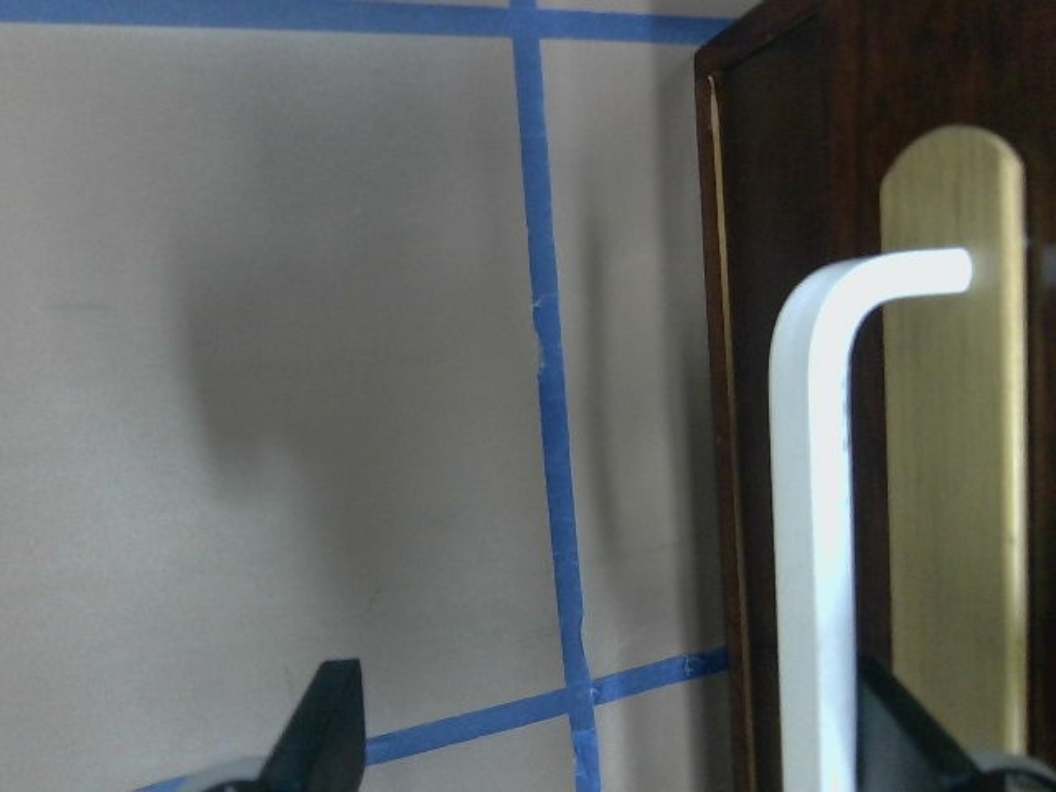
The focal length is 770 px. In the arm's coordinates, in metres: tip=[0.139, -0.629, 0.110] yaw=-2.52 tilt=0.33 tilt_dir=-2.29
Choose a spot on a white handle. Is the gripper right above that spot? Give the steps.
White handle: pixel (822, 314)
Where the gripper would land: (466, 552)
Error right in the picture: about 0.035 m
Error up in the picture: about 0.073 m
Picture right, in the arm's axes = (cos(yaw), sin(yaw)) = (cos(-2.52), sin(-2.52)) = (-0.813, -0.582)
Picture up, in the arm's axes = (-sin(yaw), cos(yaw)) = (0.582, -0.813)
Move = error right * picture right + error up * picture up = 0.035 * (-0.813, -0.582) + 0.073 * (0.582, -0.813) = (0.014, -0.080) m
Target = tip + move = (0.139, -0.629) + (0.014, -0.080) = (0.153, -0.709) m
Length of the move = sqrt(0.014^2 + (-0.080)^2) = 0.081 m
Lined up (within 0.02 m)? 0.081 >= 0.02, so no
